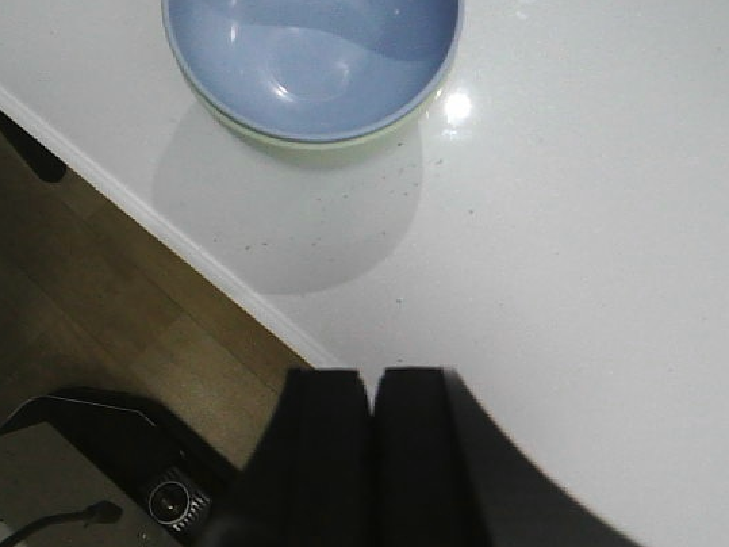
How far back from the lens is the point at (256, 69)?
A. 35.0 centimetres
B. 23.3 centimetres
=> A. 35.0 centimetres
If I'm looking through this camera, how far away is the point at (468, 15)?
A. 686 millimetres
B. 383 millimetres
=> B. 383 millimetres
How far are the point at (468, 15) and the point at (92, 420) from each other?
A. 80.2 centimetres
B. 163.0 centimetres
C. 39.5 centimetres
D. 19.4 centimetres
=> A. 80.2 centimetres
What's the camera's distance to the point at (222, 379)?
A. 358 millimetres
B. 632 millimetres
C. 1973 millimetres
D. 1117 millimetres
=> D. 1117 millimetres
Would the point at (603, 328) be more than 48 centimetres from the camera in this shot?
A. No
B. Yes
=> A. No
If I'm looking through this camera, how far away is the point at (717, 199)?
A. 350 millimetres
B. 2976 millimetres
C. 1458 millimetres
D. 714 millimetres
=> A. 350 millimetres
